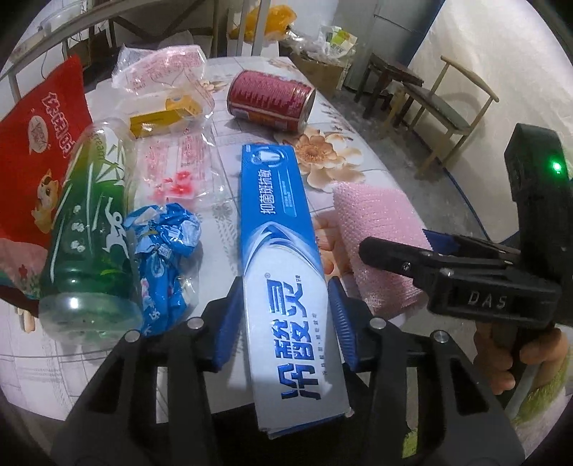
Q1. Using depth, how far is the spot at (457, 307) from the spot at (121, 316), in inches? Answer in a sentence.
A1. The spot at (457, 307) and the spot at (121, 316) are 6.3 inches apart.

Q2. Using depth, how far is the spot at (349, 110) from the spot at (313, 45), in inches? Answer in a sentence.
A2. The spot at (349, 110) and the spot at (313, 45) are 21.3 inches apart.

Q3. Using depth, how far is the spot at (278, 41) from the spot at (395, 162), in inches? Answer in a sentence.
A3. The spot at (278, 41) and the spot at (395, 162) are 48.3 inches apart.

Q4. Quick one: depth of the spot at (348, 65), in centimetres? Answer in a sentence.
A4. The camera sees the spot at (348, 65) at a depth of 136.2 centimetres.

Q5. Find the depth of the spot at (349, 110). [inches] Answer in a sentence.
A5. Seen from the camera, the spot at (349, 110) lies at a depth of 52.9 inches.

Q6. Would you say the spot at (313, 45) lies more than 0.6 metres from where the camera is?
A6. yes

